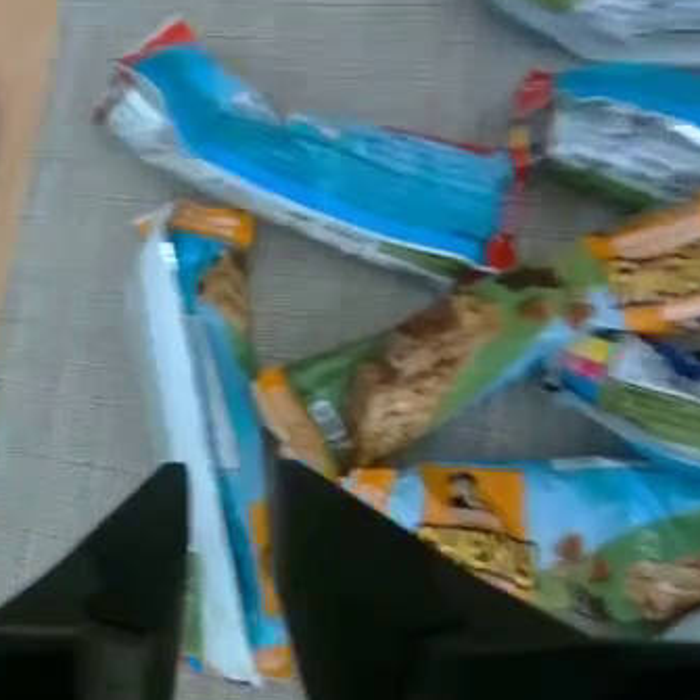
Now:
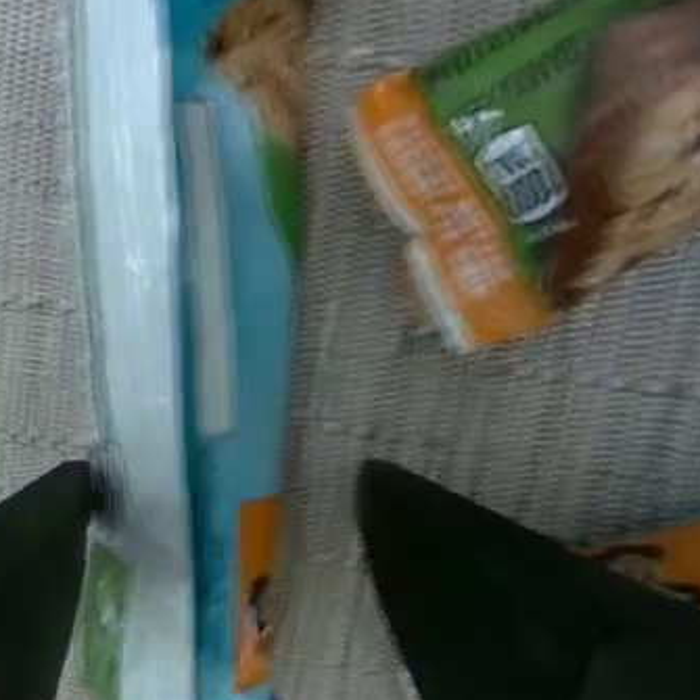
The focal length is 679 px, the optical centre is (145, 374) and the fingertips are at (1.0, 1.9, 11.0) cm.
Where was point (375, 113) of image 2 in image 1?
[267, 381]
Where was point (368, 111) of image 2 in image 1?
[264, 380]
